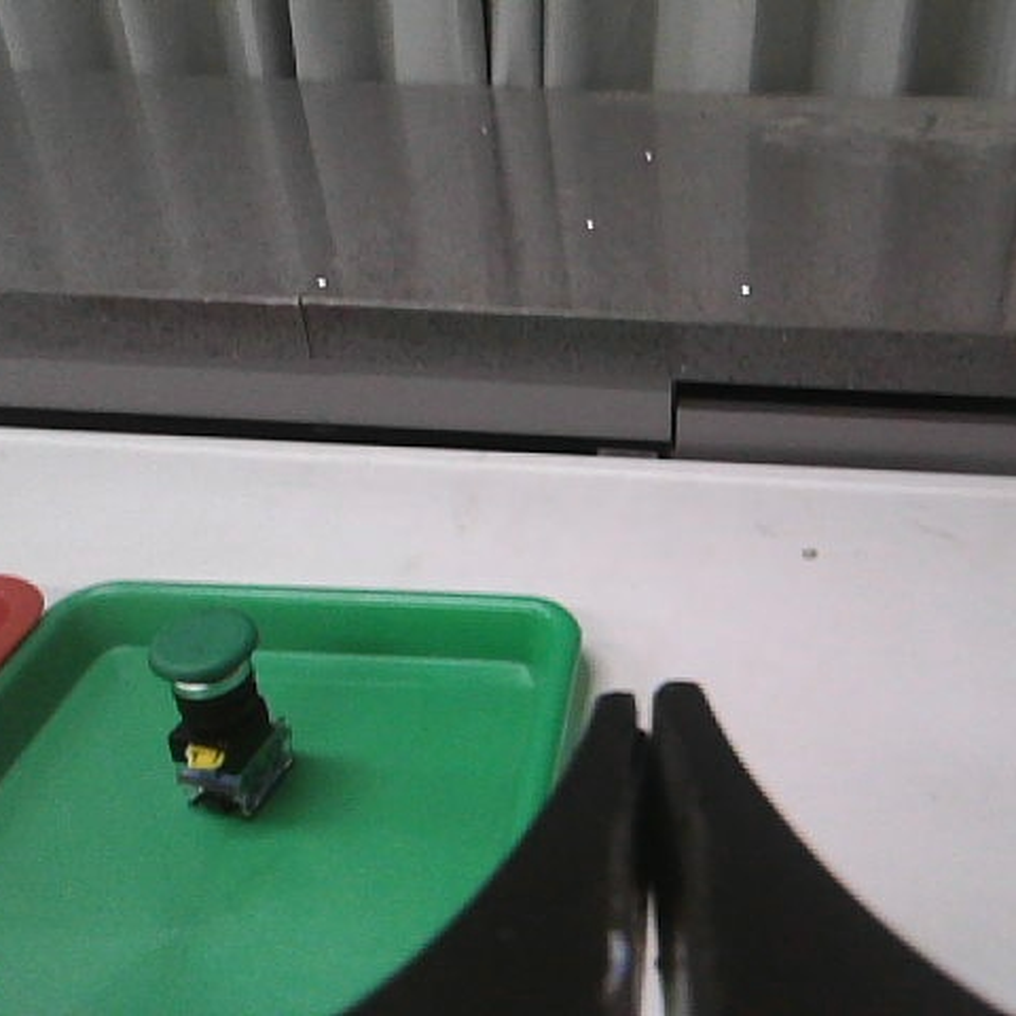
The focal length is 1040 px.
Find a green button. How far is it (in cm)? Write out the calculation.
Location: (204, 646)
Endpoints: (151, 646), (255, 646)
Span in pixels = 255 - 151 = 104 px
Actual span ~ 3.7 cm
Distance from the camera = focal length * actual span / span in pixels = 1040 * 3.7 / 104 = 37.0 cm
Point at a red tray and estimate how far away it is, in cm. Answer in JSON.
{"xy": [5, 604], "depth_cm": 48.9}
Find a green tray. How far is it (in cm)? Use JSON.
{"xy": [123, 898], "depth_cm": 38.6}
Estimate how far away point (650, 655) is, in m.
0.50
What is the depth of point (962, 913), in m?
0.38
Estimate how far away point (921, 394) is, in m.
0.63
